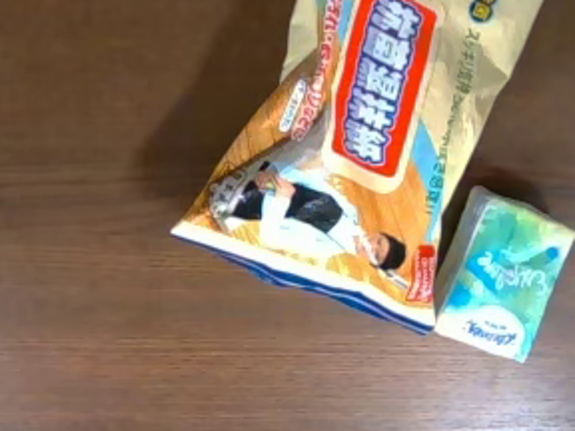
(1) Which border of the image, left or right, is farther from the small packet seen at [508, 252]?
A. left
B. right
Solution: A
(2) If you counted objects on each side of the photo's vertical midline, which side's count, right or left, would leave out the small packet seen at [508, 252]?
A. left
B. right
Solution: A
